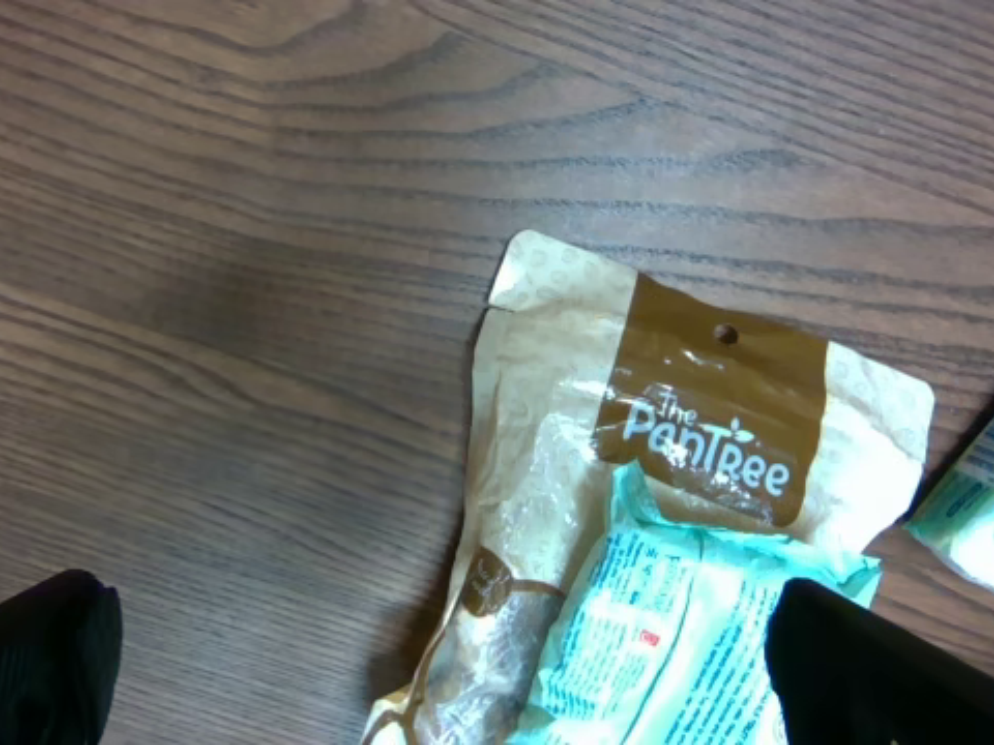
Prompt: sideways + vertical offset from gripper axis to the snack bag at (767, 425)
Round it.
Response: right by 11 cm, then down by 3 cm

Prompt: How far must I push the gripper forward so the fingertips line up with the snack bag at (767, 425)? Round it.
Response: 11 cm

